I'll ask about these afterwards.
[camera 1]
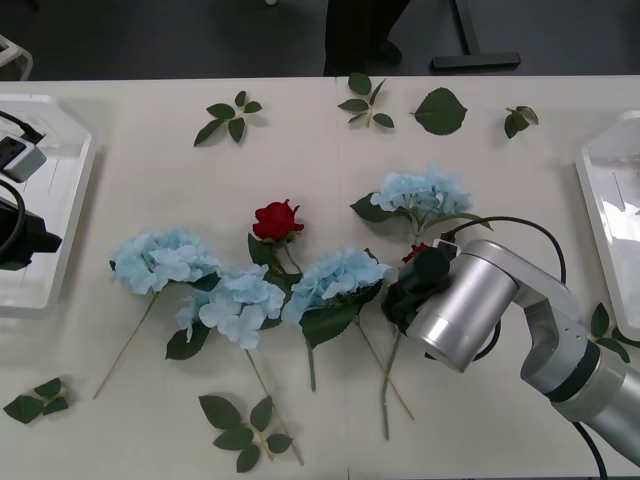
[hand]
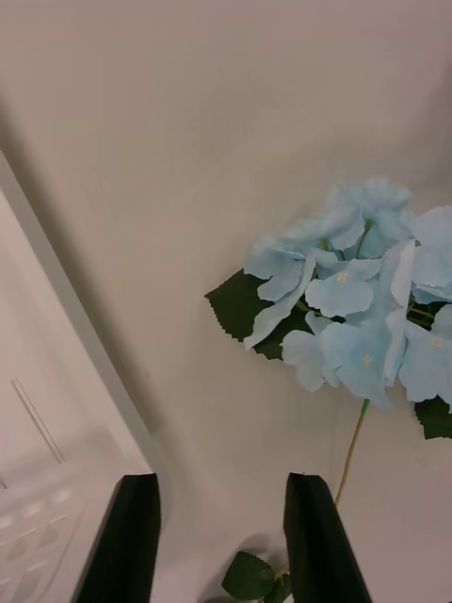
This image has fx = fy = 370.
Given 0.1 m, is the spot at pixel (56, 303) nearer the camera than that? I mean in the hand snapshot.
No
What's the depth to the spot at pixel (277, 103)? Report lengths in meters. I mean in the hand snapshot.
The camera's distance to the spot at pixel (277, 103) comes out to 0.263 m.
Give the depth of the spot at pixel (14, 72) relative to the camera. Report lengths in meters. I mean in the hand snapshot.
The spot at pixel (14, 72) sits 0.253 m from the camera.
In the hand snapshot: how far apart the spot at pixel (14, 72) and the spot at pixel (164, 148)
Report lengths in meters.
The direct distance between the spot at pixel (14, 72) and the spot at pixel (164, 148) works out to 0.114 m.
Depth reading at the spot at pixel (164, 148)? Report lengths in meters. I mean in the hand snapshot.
Looking through the camera, the spot at pixel (164, 148) is about 0.264 m away.
